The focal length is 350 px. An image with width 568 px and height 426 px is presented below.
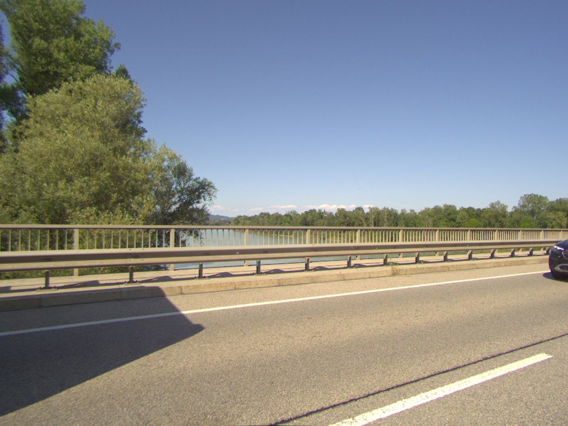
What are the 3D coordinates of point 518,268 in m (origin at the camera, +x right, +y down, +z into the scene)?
(6.96, 1.59, 10.56)

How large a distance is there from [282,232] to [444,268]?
4.80 meters

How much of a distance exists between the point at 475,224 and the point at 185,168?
460 inches

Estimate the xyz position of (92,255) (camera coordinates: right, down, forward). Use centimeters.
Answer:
(-327, 69, 588)

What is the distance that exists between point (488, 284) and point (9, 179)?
435 inches

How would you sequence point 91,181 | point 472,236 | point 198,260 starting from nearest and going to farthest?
point 198,260 < point 91,181 < point 472,236

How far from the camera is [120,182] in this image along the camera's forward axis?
9193 millimetres

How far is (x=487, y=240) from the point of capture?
12.0 m

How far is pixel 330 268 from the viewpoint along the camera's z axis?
844 centimetres

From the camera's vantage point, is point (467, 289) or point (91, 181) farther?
point (91, 181)

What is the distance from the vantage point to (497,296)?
6.72m

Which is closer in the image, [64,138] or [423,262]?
[64,138]

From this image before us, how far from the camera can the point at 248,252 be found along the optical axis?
24.1 feet

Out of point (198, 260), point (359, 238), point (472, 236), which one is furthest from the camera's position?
point (472, 236)

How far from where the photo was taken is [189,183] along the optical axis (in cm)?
1307

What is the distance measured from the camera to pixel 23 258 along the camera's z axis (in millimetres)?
5408

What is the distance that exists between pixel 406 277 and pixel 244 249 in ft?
12.7

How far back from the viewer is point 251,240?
7.35 meters

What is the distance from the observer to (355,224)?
1082 centimetres

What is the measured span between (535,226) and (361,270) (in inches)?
498

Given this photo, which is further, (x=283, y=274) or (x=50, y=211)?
(x=50, y=211)

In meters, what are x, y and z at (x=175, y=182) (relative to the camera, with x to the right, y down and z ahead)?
(-4.04, -1.09, 12.88)

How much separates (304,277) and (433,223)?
710cm
